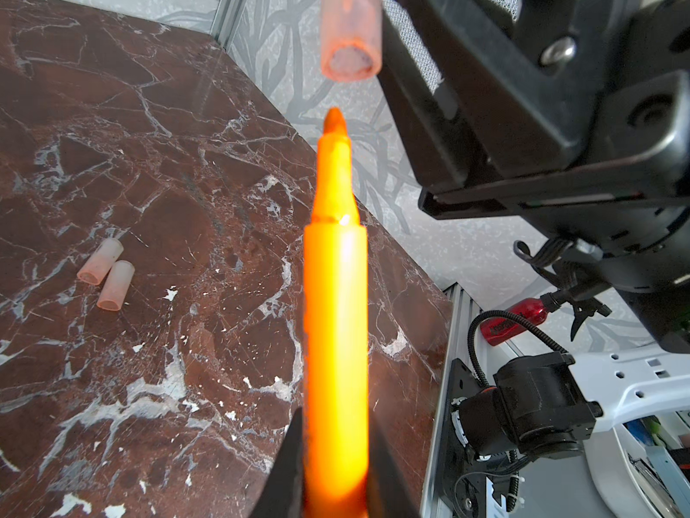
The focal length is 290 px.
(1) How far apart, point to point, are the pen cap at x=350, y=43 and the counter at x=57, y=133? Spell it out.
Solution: Thirty-five centimetres.
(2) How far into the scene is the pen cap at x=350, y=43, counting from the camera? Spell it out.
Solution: Seven centimetres.
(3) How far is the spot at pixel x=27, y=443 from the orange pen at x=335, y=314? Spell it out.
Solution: Twenty-two centimetres.
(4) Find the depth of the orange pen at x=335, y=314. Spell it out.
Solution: Six centimetres.
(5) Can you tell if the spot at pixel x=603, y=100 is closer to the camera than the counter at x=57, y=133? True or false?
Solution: True.
